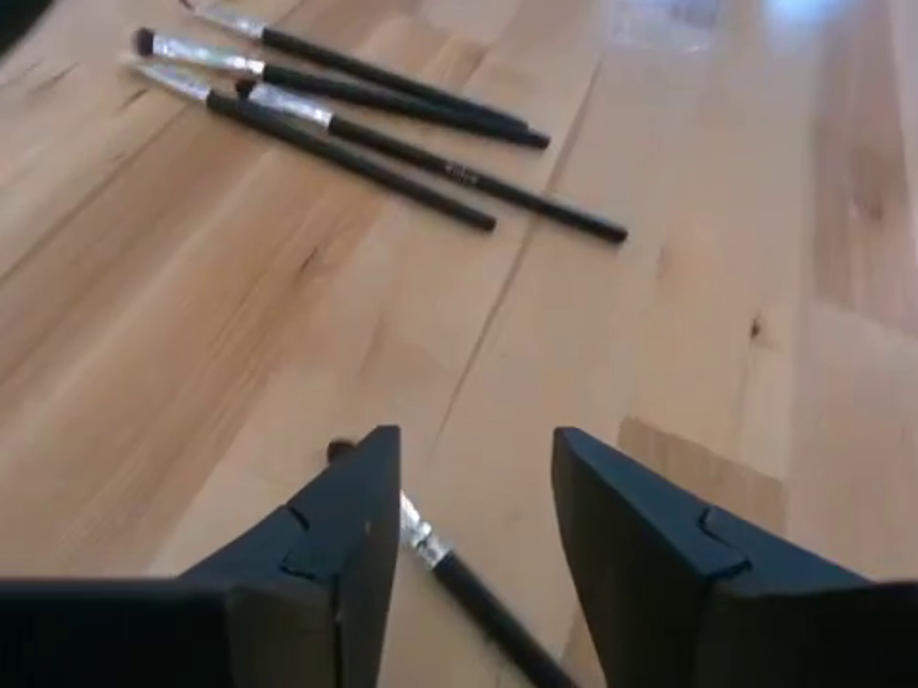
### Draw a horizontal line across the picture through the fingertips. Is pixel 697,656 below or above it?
below

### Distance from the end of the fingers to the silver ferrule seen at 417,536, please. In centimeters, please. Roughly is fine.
4

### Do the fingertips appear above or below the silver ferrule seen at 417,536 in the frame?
above

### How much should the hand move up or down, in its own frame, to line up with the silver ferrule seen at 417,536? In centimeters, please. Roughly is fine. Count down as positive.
3

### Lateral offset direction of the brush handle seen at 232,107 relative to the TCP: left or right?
left

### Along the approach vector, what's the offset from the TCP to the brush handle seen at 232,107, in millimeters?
123

